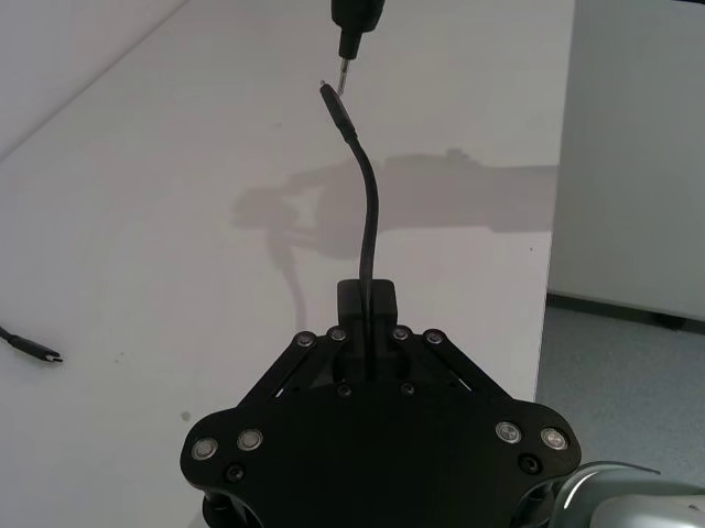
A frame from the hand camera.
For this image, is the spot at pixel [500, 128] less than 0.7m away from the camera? yes
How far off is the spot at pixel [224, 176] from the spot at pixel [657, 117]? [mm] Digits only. 672
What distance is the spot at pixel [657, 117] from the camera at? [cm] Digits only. 67.0
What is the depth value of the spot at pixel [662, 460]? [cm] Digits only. 82.5
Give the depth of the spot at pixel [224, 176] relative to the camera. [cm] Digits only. 39.5
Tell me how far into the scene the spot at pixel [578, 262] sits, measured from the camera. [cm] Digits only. 94.2
